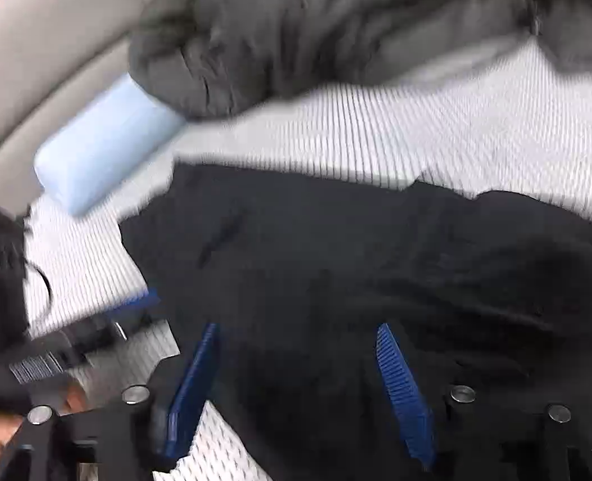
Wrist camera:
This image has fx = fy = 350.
Q1. Who's farther from the camera here, the spot at 94,121 or the spot at 482,144?
A1. The spot at 94,121 is farther.

Q2. How far back from the lens is the spot at 171,140? Answer in cm.
A2. About 70.8 centimetres from the camera.

Q3. Is the spot at 102,448 set back farther from the camera than the spot at 54,22? Reply YES or NO.
A3. NO

Q4. Estimate the real-world distance between the spot at 105,197 and the spot at 171,140. Answer in cm.
A4. That's roughly 19.0 centimetres.

Q5. what depth is the spot at 140,150 at
Answer in cm.
A5. Its depth is about 68.2 centimetres.

Q6. How far into the scene is the spot at 105,197, counting from the camera? Answer in cm.
A6. Maybe 65.5 centimetres.

Q7. In three-dimensional space, how far apart are the spot at 140,150 and the spot at 94,121? Answer in cm.
A7. About 13.6 centimetres, straight-line.

